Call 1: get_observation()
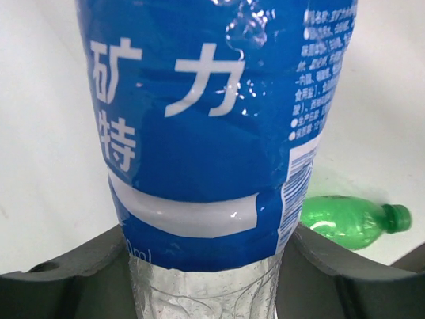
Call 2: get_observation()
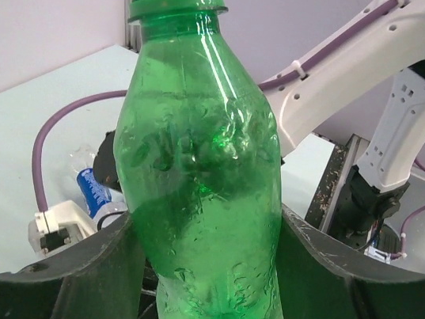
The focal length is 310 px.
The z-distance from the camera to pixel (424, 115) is thirty-six centimetres.
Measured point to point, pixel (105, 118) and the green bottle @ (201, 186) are sixty-four centimetres apart.
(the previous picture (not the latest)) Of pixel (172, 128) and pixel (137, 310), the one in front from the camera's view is pixel (172, 128).
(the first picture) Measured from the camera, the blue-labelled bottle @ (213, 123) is seven centimetres away.
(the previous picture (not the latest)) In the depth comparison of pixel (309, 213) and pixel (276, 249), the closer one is pixel (276, 249).
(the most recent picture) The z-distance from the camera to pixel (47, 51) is seventy-six centimetres.
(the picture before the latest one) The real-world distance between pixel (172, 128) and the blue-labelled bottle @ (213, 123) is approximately one centimetre.
